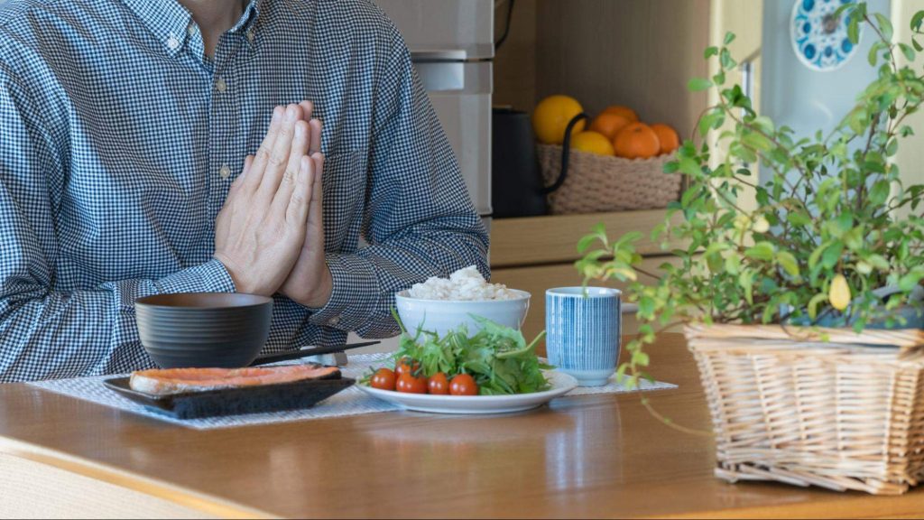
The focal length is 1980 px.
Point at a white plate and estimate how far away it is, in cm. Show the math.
Pixel: (477, 400)
Edges: (359, 388), (576, 385)
Span in pixels = √((576 − 359)² + (388 − 385)²) = 217 px
Actual span ≈ 18.9 cm
Depth = focal length × actual span / span in pixels = 1980 × 18.9 / 217 = 172.5 cm
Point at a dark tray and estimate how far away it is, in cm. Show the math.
Pixel: (235, 398)
Edges: (106, 386), (354, 381)
Span in pixels = √((354 − 106)² + (386 − 381)²) = 248 px
Actual span ≈ 21.5 cm
Depth = focal length × actual span / span in pixels = 1980 × 21.5 / 248 = 171.7 cm
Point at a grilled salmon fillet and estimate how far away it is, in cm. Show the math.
Pixel: (223, 377)
Edges: (128, 383), (339, 370)
Span in pixels = √((339 − 128)² + (383 − 370)²) = 211 px
Actual span ≈ 18.6 cm
Depth = focal length × actual span / span in pixels = 1980 × 18.6 / 211 = 174.5 cm
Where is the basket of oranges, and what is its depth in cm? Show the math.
Pixel: (603, 158)
Edges: (536, 136), (680, 184)
Span in pixels = √((680 − 536)² + (184 − 136)²) = 152 px
Actual span ≈ 28.3 cm
Depth = focal length × actual span / span in pixels = 1980 × 28.3 / 152 = 368.6 cm
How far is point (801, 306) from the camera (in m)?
1.496
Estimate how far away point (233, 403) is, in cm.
171.4
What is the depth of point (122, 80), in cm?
226.5
